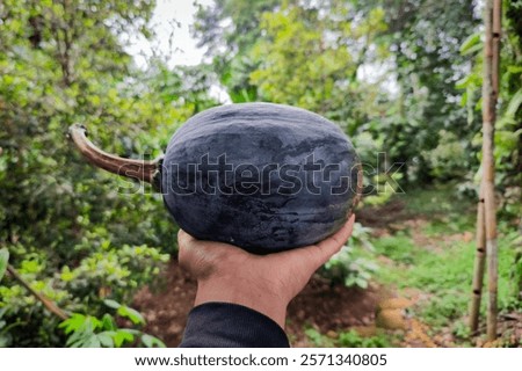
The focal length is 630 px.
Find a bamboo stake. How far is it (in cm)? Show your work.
Pixel: (478, 264)
Opposite edges: (475, 333), (481, 184)
Size in the image = sqrt((481 - 475)^2 + (333 - 184)^2) = 149 px
Physical size: about 50.0 cm
Distance from the camera = focal length * physical size / size in the image = 630 * 50.0 / 149 = 211.4 cm
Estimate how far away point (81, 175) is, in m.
1.995
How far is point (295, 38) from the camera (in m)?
3.022
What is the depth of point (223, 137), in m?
1.212
